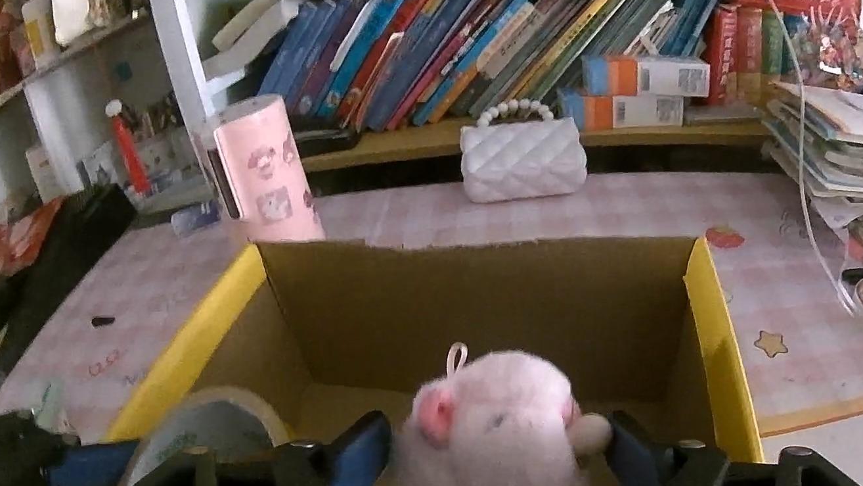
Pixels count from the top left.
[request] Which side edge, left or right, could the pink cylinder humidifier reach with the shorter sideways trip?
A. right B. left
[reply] B
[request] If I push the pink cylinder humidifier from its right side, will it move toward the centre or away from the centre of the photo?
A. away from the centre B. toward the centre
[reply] A
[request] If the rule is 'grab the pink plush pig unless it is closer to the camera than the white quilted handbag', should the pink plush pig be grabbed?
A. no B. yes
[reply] A
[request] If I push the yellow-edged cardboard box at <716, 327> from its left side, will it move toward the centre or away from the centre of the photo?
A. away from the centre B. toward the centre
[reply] A
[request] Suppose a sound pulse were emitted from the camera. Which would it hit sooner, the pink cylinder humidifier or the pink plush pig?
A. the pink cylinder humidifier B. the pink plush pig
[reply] B
